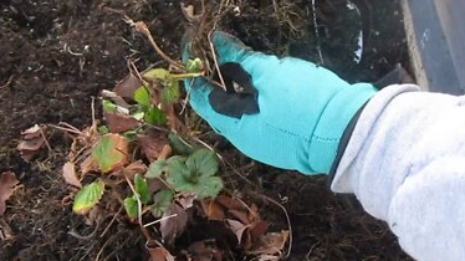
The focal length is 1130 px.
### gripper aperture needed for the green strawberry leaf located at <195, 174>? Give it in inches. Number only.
2.1

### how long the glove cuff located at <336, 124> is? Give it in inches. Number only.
3.4

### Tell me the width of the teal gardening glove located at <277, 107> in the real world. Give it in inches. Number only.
3.8

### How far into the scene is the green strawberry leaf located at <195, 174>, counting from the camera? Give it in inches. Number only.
41.9

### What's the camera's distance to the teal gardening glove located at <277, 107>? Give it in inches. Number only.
40.0

